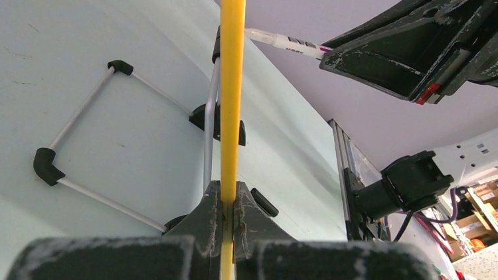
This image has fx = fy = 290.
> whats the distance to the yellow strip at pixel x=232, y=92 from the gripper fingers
Estimated at 72 millimeters.
